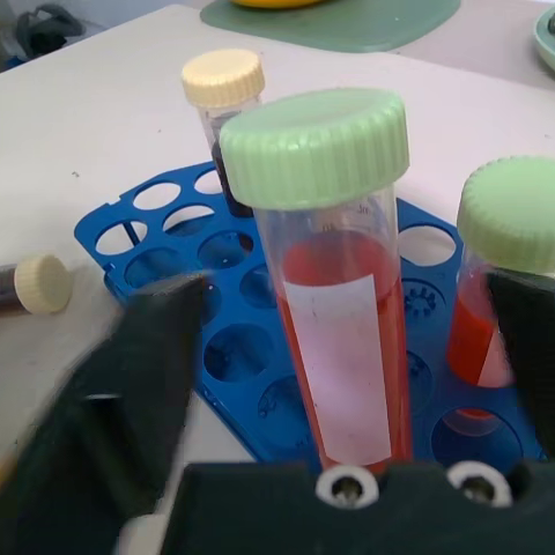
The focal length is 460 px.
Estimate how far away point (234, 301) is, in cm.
19.2
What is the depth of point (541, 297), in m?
0.086
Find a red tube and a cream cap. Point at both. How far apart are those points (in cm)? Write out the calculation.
Red tube: at (474, 339), depth ~ 14.1 cm
Cream cap: at (47, 285), depth ~ 24.8 cm
Gap across the image ~ 19.4 cm
Depth gap = 24.8 - 14.1 = 10.7 cm
Total distance = sqrt(gap across the image**2 + depth gap**2) = sqrt(19.4**2 + 10.7**2) = 22.2 cm
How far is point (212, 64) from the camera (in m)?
0.186
